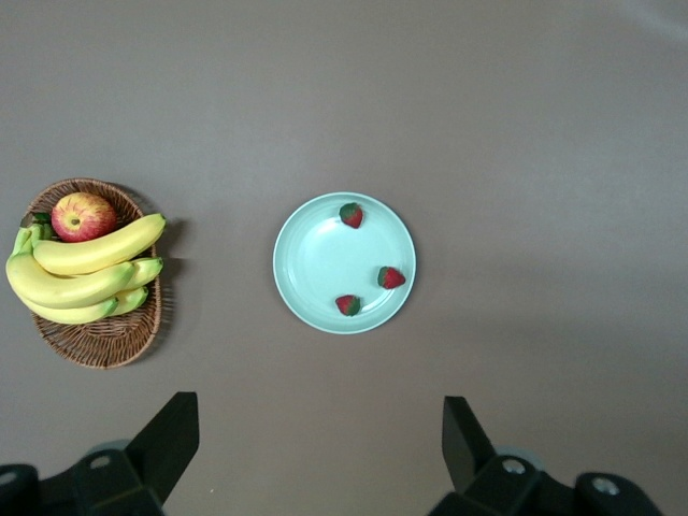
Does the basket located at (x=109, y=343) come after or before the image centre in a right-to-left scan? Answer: After
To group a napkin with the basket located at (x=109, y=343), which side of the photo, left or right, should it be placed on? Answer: Left
